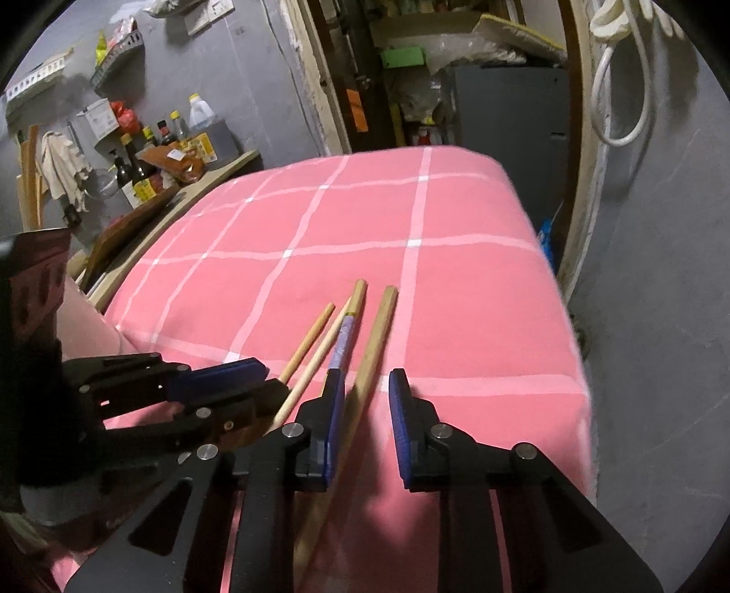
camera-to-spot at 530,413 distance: 4.1 inches
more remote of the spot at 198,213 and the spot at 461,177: the spot at 198,213
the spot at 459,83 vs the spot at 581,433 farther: the spot at 459,83
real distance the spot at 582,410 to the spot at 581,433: 0.5 inches
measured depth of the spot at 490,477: 2.4 inches
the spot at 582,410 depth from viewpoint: 3.9 inches
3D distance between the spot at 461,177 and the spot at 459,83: 31.6 inches
